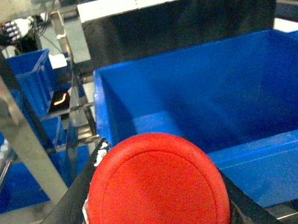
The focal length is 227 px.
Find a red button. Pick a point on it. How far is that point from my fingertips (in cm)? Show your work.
Where the fingertips would meet: at (143, 145), depth ≈ 10.0 cm
Red button: at (158, 179), depth ≈ 6.4 cm
Ahead = object depth − fingertip depth = 6.4 − 10.0 = -3.6 cm
Right of the fingertips ≈ 0.1 cm
Down from the fingertips ≈ 0.2 cm
Straight-line distance = √(ahead² + right² + down²) = √((-3.6)² + 0.1² + 0.2²) = 3.6 cm
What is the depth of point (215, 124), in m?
0.549
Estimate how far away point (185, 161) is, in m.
0.064
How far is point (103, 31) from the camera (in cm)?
52.7
